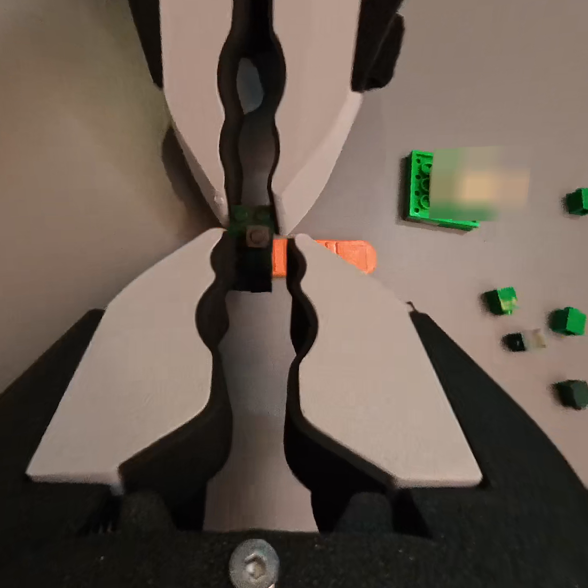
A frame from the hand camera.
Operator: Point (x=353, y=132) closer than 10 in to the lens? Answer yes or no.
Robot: Yes.
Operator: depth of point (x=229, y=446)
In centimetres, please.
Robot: 7.8 cm.
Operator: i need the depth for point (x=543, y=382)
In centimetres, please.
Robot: 19.6 cm.
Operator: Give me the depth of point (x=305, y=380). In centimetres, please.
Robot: 7.9 cm.
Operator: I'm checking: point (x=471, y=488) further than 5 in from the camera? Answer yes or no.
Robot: No.
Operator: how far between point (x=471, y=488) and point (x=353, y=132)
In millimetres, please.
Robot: 170 mm.
